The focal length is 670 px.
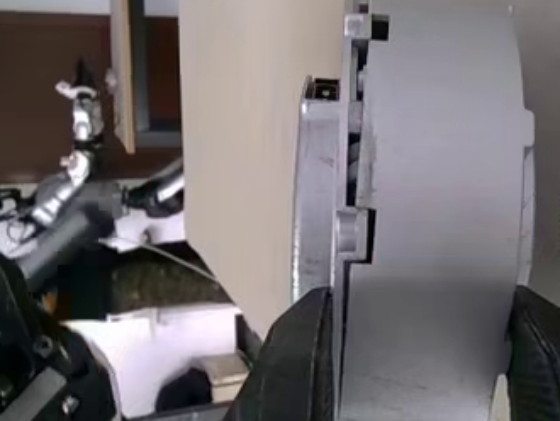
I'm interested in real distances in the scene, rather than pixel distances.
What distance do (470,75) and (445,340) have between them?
3.8 cm

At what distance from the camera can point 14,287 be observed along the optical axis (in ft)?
0.470

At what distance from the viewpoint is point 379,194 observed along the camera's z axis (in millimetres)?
91

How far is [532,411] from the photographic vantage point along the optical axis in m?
0.080

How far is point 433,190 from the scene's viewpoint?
89 millimetres

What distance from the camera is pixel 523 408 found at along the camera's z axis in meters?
0.084

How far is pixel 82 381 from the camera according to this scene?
0.170 meters

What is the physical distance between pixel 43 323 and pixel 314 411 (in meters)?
0.102

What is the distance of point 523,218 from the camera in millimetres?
89

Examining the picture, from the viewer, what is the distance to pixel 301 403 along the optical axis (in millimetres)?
73

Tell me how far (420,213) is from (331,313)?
0.018 metres

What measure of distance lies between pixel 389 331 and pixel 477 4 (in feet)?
0.179

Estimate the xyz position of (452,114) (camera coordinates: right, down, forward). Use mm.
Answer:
(24, -13, 92)

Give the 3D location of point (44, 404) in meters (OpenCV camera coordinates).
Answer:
(-0.054, 0.045, 0.160)

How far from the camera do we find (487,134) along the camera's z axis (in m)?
0.090

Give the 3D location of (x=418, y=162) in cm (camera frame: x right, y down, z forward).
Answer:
(1.9, -0.7, 9.0)
